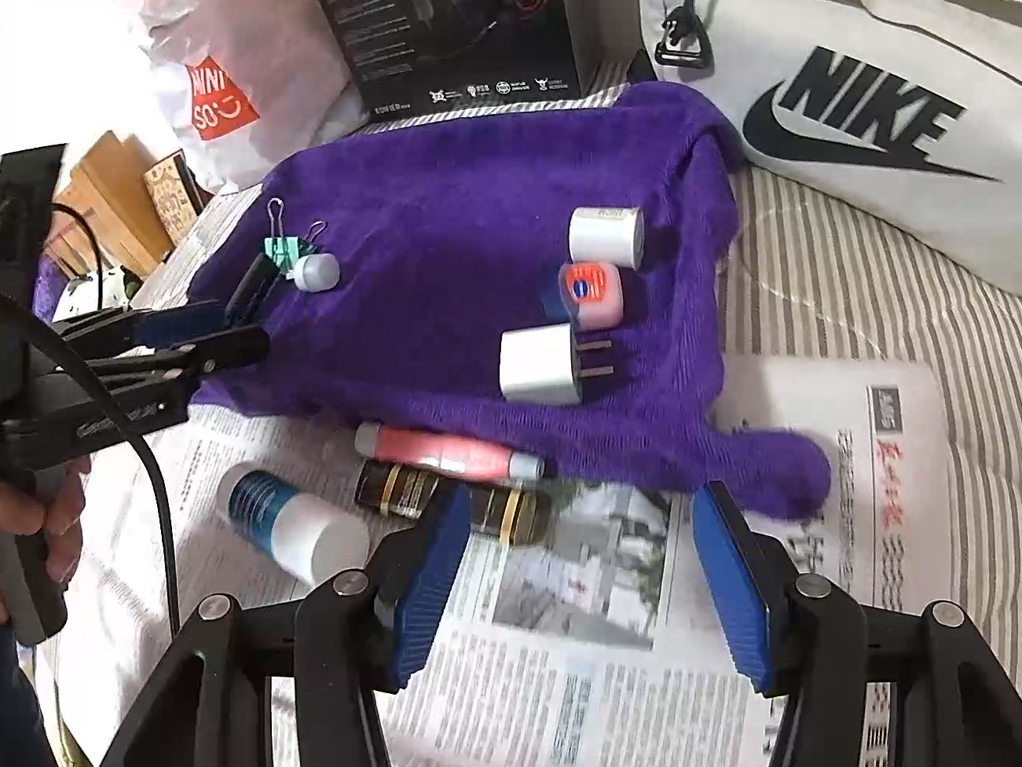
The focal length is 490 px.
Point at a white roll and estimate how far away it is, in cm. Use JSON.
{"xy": [601, 234], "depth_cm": 21.8}
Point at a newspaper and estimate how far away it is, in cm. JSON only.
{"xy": [579, 706], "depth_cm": 14.0}
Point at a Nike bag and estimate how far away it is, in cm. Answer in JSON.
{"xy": [902, 53], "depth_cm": 15.7}
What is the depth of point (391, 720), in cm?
14.1
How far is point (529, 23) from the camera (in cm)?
30.0
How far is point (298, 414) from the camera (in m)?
0.217
